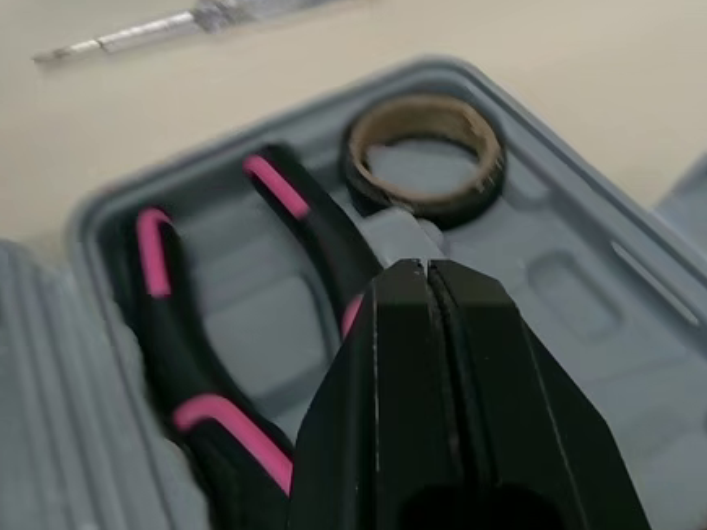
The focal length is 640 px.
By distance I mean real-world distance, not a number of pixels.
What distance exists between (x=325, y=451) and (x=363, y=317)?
0.018 metres

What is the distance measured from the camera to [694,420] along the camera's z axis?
4.56 inches

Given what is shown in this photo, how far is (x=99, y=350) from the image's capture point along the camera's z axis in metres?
0.139

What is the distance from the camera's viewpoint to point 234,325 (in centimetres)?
14.6

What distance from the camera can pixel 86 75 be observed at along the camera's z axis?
22.2 centimetres

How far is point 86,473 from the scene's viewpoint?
120mm

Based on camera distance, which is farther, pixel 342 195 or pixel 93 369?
pixel 342 195

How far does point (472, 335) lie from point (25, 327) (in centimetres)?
11.0

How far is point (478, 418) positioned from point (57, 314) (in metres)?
0.110

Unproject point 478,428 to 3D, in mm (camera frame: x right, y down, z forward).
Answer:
(12, 16, 63)

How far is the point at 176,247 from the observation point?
0.519 ft

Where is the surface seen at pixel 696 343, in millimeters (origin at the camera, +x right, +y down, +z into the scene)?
(67, 15, 123)

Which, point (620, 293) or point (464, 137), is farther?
point (464, 137)

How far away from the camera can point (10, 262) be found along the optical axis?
150 millimetres

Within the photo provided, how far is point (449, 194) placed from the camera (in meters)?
0.153

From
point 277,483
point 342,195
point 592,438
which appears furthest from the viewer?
point 342,195

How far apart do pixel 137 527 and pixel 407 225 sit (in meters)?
0.083

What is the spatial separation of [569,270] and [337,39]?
12.4cm

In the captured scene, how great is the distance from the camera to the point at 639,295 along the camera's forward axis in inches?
5.20

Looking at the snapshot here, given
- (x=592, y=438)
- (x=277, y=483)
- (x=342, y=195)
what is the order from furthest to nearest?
(x=342, y=195), (x=277, y=483), (x=592, y=438)

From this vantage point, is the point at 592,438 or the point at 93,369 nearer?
the point at 592,438

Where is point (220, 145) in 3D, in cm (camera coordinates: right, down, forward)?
(-3.4, -3.1, 16.5)
